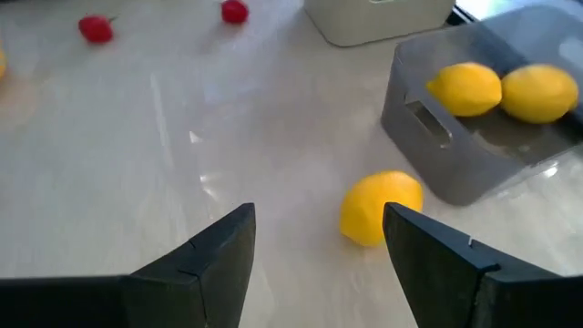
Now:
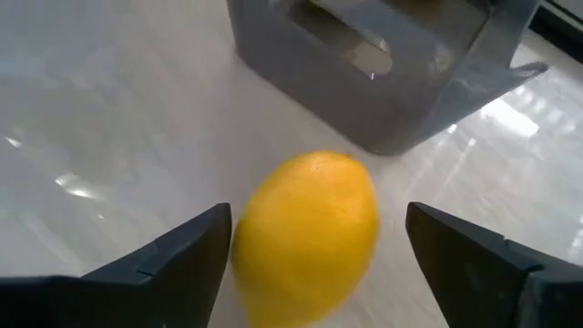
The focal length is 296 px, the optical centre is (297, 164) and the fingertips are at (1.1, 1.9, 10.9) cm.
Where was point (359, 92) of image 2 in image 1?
[436, 156]
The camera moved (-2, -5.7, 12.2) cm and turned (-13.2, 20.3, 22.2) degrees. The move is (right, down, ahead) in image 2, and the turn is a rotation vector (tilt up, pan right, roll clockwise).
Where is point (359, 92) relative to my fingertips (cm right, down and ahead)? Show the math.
Match in image 1: (436, 156)
Lens distortion: small
Without the rotation = (436, 156) rotated by (13.2, -20.3, -22.2) degrees = (302, 60)
Parallax in x = 302 - 359 = -57 px
Pixels from centre = 302 - 297 = 5 px
Depth = (focal length · move right - pixels from centre · move ahead) / parallax = (296 · (-2) - 5 · 12.2) / (-57) = (-592 - 61) / (-57) = -653 / (-57) = 11.5 cm
Right of the camera = (x - centre x) · depth / focal length = (359 - 297) · 11.5 / 296 = 2.4 cm
Down from the camera = (y - centre y) · depth / focal length = (92 - 164) · 11.5 / 296 = -2.8 cm
Offset = (right, down, depth) - fingertips = (2.4, -2.8, 11.5) - (1.1, 1.9, 10.9) = (1.3, -4.7, 0.6) cm
Is that point where the fingertips would close? no
